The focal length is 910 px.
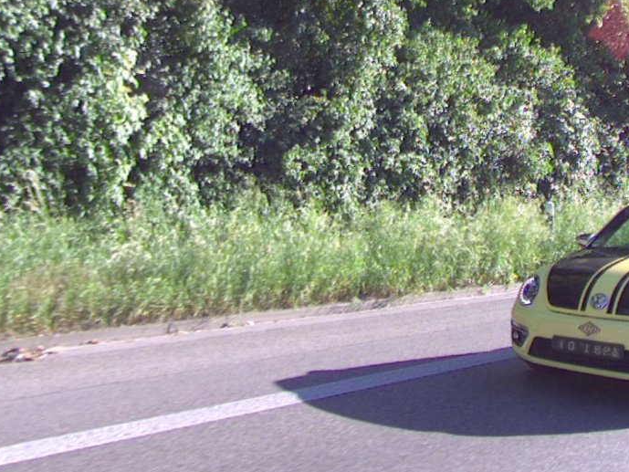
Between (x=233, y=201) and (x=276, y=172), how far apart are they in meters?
1.22

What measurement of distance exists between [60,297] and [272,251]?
2729mm

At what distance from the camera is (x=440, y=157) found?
58.2 ft

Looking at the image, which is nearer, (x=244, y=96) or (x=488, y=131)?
(x=244, y=96)

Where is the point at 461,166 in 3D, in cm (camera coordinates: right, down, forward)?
(289, -135, 1834)

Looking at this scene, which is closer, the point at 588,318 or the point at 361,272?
the point at 588,318

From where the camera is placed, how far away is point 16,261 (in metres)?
8.65

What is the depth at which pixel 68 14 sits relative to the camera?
12364 mm

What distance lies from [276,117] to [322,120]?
827 mm

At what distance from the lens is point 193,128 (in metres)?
13.7

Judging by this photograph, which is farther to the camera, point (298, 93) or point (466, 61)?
point (466, 61)

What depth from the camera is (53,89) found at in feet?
39.4

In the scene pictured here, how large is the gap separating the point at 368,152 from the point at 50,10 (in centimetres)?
635

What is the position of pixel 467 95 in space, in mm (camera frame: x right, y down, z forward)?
(3061, -2747, 18540)

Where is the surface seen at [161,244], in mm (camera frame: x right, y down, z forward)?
(-1746, 94, 10209)

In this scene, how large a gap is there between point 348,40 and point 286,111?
1711 mm

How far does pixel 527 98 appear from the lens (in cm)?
1987

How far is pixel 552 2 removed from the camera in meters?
24.0

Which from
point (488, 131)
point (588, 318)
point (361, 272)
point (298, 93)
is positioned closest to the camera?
point (588, 318)

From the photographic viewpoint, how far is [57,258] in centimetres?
976

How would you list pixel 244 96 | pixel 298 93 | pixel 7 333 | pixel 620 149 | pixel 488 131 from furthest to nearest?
pixel 620 149 → pixel 488 131 → pixel 298 93 → pixel 244 96 → pixel 7 333

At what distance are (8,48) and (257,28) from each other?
16.1 feet

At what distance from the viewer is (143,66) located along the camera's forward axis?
13303mm
